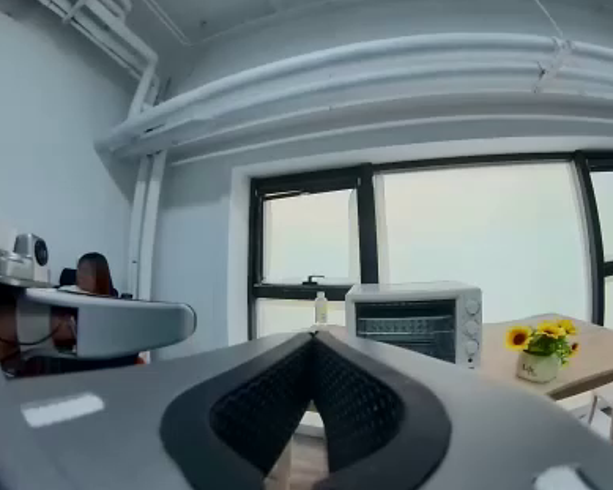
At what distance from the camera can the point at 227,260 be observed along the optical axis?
1558 mm

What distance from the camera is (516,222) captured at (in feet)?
4.164

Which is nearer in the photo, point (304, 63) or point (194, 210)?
point (304, 63)

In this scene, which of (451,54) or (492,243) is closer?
(451,54)

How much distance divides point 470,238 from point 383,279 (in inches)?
25.40

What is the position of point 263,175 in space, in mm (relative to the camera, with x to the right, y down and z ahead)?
(-340, -544, 1796)

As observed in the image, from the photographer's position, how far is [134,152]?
1.584m

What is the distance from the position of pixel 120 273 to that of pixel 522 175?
3.150 metres

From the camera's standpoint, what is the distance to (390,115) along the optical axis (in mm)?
1273

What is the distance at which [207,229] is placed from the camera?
1.637 metres

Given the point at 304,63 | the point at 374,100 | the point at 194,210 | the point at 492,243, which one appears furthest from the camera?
the point at 194,210

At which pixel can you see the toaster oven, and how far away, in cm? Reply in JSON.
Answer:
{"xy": [415, 320], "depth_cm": 69.6}

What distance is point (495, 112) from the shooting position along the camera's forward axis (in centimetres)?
105.6

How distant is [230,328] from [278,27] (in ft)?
7.829

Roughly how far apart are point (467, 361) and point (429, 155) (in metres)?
1.289

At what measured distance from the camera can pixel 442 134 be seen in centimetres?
117.8

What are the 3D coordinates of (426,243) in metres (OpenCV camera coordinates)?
(0.798, 0.003, 1.476)

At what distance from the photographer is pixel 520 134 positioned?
101.3cm
